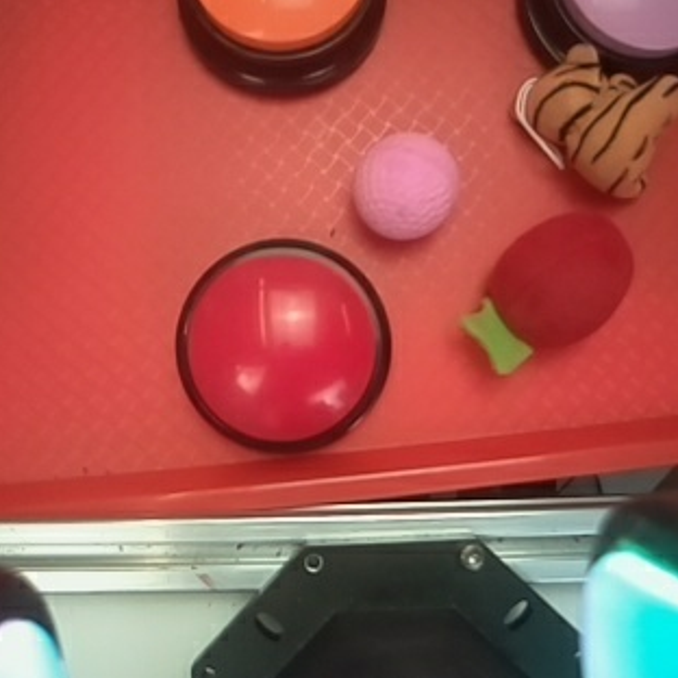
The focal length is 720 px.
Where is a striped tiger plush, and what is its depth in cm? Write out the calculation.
Pixel: (596, 122)
Edges: (529, 82), (655, 142)
Apparent size = sqrt((655 - 529)^2 + (142 - 82)^2) = 140 px
True size: about 5.5 cm
Distance from the camera = focal length * true size / apparent size = 720 * 5.5 / 140 = 28.3 cm
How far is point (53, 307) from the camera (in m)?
0.297
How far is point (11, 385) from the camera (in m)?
0.296
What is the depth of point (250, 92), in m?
0.300
